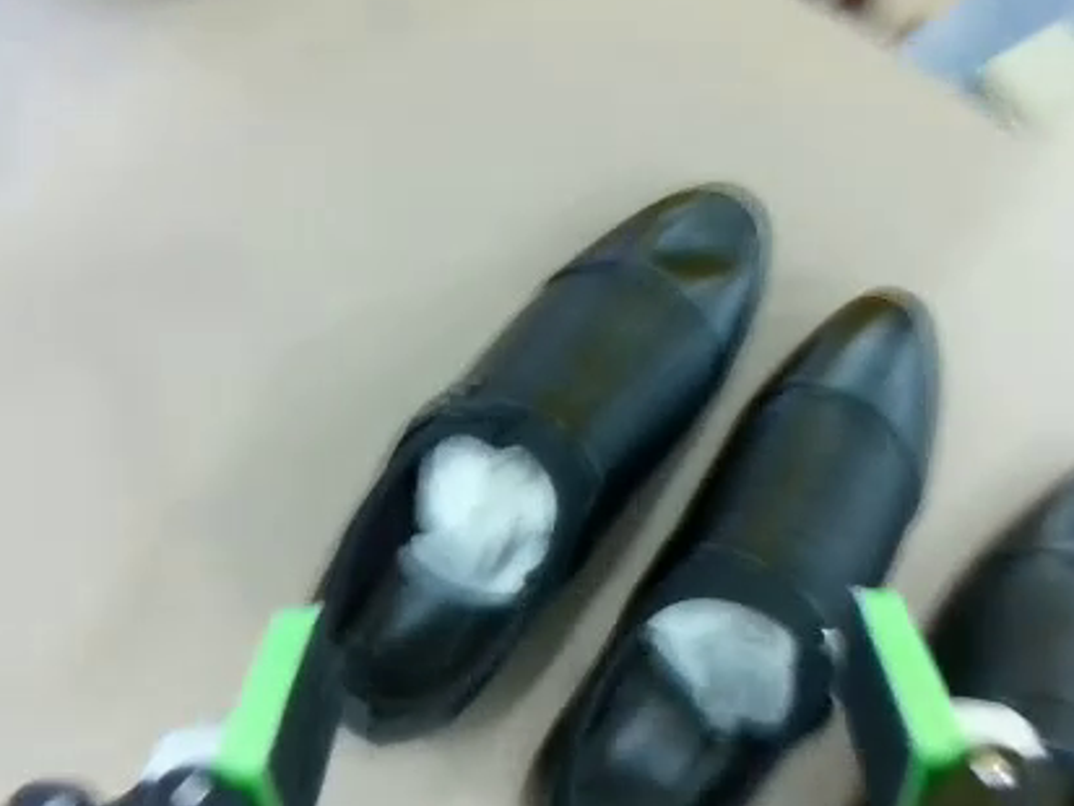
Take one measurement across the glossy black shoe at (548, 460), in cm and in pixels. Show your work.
Real span: about 7.2 cm
Endpoints: (456, 387), (615, 513)
Span in pixels = sqrt((615 - 456)^2 + (513 - 387)^2) = 203 px
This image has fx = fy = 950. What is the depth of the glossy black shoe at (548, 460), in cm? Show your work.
Distance from the camera = focal length * real span / span in pixels = 950 * 7.2 / 203 = 33.7 cm
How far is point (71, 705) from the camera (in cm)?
36.9
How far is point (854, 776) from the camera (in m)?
0.36
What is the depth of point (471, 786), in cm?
36.2
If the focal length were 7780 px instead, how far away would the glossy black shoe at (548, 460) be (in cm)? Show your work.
Distance from the camera = focal length * real span / span in pixels = 7780 * 7.2 / 203 = 275.9 cm
